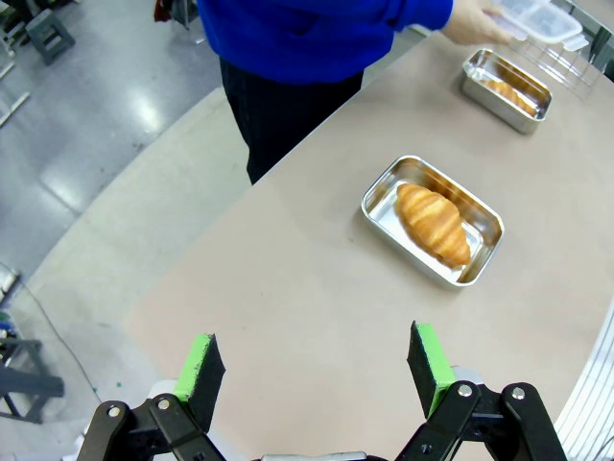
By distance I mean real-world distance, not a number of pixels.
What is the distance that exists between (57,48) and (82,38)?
0.252 metres

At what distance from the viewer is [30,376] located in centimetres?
107.5

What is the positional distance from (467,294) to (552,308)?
15.5 centimetres

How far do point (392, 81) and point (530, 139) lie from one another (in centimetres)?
29.0

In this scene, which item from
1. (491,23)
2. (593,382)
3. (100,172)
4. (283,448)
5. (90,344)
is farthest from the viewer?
(100,172)

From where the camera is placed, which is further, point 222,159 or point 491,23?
point 222,159

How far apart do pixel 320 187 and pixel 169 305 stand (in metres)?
0.284

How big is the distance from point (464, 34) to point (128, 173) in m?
1.702

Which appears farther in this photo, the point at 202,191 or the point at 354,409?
the point at 202,191

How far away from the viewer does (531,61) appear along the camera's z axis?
644 mm

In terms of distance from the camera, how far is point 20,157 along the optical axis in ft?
5.845

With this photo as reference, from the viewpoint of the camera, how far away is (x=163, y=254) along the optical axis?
1479mm

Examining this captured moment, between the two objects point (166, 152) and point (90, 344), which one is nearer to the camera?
point (90, 344)

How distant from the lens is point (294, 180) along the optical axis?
1.743 ft

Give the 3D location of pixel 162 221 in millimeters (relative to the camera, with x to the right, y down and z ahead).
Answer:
(-681, -67, 1540)

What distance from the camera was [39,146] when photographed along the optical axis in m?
1.801

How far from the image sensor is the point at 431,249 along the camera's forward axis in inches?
18.04

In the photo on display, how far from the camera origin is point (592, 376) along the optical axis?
50.4 centimetres

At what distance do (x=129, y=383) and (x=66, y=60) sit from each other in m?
2.638

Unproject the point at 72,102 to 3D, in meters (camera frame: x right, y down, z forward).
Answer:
(-1.658, -0.940, 1.934)

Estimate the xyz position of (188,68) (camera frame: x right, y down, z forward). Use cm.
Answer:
(-74.7, -104.7, 192.8)

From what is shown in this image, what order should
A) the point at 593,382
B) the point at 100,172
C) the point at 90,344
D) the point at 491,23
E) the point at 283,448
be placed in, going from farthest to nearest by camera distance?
the point at 100,172, the point at 90,344, the point at 593,382, the point at 491,23, the point at 283,448

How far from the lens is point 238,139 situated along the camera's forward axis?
5.528 ft
